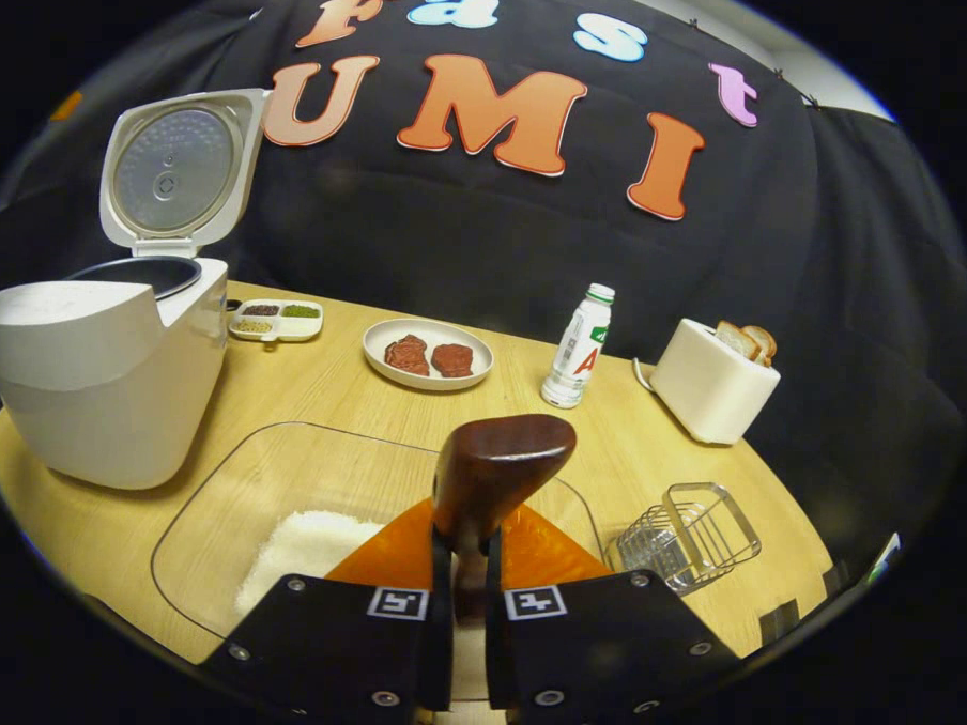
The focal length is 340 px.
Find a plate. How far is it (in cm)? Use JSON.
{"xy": [434, 333], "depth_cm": 62.7}
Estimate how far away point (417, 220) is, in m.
0.71
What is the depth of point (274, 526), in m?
0.21
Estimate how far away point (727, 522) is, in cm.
27.2
